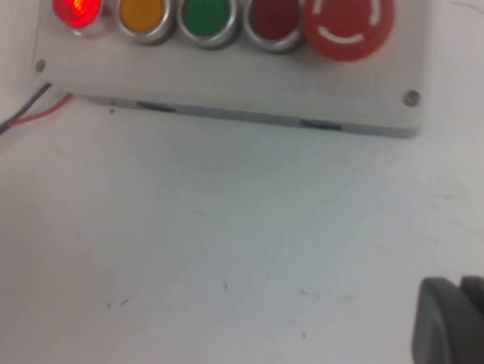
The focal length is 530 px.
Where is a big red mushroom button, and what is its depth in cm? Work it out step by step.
Position in the image: (346, 30)
Opposite edges: (304, 30), (391, 30)
Size in the image = 391 - 304 = 87 px
Physical size ~ 3.7 cm
Distance = focal length * physical size / size in the image = 530 * 3.7 / 87 = 22.5 cm
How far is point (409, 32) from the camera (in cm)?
24.3
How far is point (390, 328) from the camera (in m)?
0.304
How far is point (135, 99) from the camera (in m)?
0.288
